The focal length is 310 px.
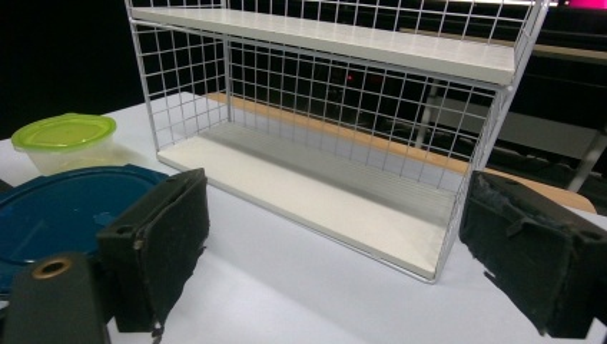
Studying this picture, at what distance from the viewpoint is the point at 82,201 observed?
0.26 metres

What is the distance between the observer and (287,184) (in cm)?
40.1

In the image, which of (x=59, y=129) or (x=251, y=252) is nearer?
(x=251, y=252)

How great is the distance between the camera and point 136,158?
0.46 m

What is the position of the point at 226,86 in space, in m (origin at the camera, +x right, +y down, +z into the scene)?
(-0.130, -0.146, 0.533)

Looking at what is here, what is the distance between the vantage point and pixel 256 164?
438 millimetres

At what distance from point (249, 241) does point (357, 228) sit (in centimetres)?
11.5

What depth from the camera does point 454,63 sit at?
8.20 inches

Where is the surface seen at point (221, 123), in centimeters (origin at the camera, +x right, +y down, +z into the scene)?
(-14.4, -8.4, 54.9)

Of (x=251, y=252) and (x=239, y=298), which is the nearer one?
(x=239, y=298)

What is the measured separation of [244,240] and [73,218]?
0.15 m

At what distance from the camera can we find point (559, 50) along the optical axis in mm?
1164

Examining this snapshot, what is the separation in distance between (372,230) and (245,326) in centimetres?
16.2

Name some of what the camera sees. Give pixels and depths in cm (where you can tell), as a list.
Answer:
- wire rack (322, 144)
- green-lidded tub (65, 132): 39.8 cm

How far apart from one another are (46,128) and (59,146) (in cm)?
8.1

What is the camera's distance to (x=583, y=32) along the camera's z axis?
1.16 meters

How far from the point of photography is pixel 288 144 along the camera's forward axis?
50.0 centimetres
